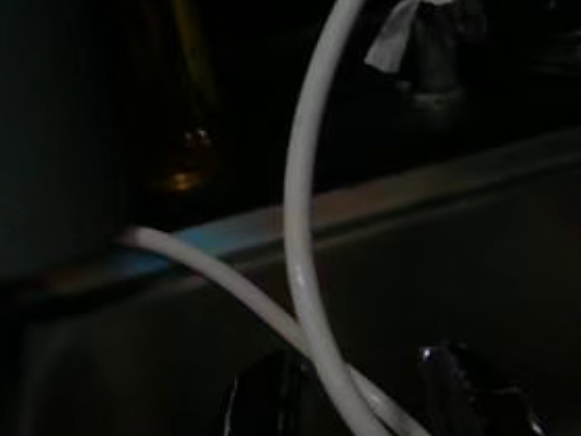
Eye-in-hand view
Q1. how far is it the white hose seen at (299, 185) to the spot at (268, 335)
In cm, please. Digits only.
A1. 13.3

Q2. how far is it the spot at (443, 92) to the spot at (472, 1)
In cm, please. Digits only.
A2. 7.1

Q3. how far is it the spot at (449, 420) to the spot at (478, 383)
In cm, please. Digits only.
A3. 0.7

